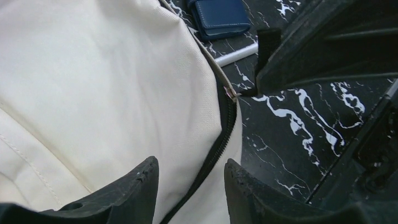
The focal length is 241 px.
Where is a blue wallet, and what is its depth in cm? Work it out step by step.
Pixel: (215, 15)
Endpoints: (194, 20), (249, 20)
Apparent size = 249 - 194 = 55 px
Real size ≈ 7.6 cm
Distance from the camera = focal length · real size / apparent size = 241 · 7.6 / 55 = 33.3 cm
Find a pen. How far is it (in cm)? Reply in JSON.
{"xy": [237, 53], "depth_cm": 32.7}
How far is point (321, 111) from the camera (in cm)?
35.2
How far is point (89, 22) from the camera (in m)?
0.223
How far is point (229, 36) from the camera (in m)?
0.335
